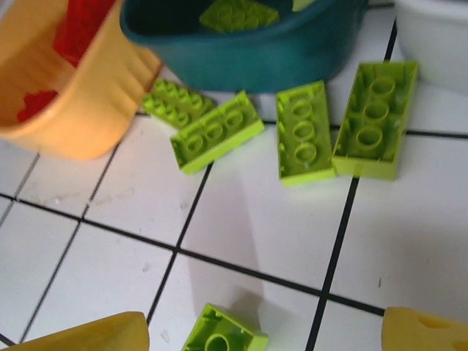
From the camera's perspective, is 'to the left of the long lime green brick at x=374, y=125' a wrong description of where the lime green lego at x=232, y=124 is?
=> no
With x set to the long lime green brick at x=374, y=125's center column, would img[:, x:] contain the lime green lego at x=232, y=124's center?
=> no
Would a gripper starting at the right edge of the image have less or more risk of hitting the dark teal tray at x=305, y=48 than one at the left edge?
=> more
